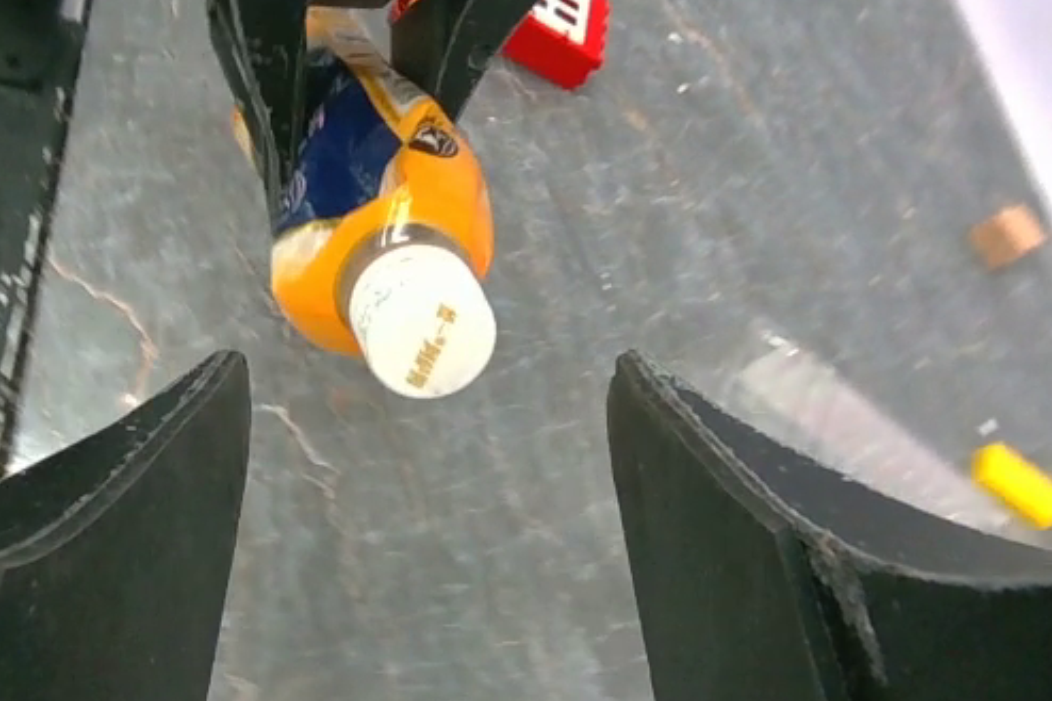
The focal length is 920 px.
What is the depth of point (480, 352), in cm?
20.1
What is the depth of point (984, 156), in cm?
71.1
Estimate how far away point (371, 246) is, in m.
0.21
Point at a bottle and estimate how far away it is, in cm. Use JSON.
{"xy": [384, 220], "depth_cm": 22.0}
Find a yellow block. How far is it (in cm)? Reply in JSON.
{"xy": [1004, 471], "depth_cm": 53.3}
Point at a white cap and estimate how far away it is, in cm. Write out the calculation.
Position in the image: (420, 312)
Edges: (390, 249), (453, 391)
Apparent size = sqrt((453 - 390)^2 + (391 - 249)^2) = 155 px
Actual size ≈ 3.4 cm
Depth = focal length * actual size / apparent size = 920 * 3.4 / 155 = 20.2 cm
